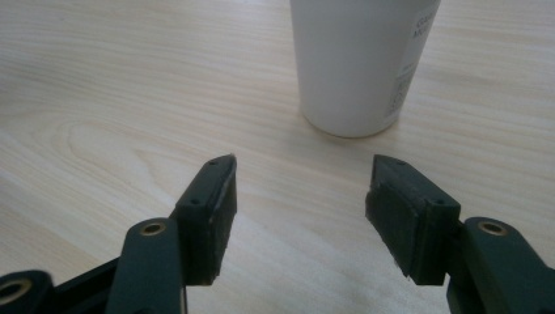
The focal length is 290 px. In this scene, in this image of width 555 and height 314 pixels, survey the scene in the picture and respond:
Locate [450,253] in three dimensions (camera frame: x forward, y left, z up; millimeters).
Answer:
(68, -42, -23)

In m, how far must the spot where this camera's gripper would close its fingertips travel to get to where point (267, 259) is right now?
0.061

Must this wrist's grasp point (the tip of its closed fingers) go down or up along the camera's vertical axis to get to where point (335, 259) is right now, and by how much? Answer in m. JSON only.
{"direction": "down", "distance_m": 0.046}

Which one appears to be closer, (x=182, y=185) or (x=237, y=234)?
(x=237, y=234)

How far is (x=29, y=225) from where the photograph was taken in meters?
0.177

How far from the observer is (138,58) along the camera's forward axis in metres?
0.281

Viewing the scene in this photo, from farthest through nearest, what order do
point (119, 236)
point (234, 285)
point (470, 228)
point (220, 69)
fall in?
point (220, 69) → point (119, 236) → point (234, 285) → point (470, 228)

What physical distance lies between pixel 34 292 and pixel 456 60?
277 millimetres

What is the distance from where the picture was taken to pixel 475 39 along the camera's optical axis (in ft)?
0.791

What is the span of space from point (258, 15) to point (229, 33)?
43 mm

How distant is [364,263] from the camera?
143 millimetres

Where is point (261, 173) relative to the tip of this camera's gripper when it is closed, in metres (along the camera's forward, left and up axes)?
(0.070, 0.019, -0.004)

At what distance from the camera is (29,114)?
24.6 cm

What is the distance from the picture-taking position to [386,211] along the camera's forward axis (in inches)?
3.33

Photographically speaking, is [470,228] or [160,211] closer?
[470,228]

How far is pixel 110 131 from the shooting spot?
0.222m

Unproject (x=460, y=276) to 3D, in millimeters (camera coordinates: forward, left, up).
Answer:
(65, -42, -27)

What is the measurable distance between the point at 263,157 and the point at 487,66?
190 mm

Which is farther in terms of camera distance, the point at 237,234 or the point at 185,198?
the point at 237,234

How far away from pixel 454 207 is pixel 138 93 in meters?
0.252

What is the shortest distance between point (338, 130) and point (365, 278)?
3.56 inches

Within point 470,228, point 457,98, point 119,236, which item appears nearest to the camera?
point 470,228

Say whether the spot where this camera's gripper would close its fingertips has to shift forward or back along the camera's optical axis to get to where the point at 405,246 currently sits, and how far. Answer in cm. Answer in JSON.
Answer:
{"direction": "back", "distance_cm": 3.6}

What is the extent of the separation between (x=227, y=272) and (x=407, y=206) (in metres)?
0.106

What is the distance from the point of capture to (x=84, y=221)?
17.5 cm

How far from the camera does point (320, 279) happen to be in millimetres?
141

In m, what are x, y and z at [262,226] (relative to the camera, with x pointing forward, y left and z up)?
(0.160, 0.008, -0.039)
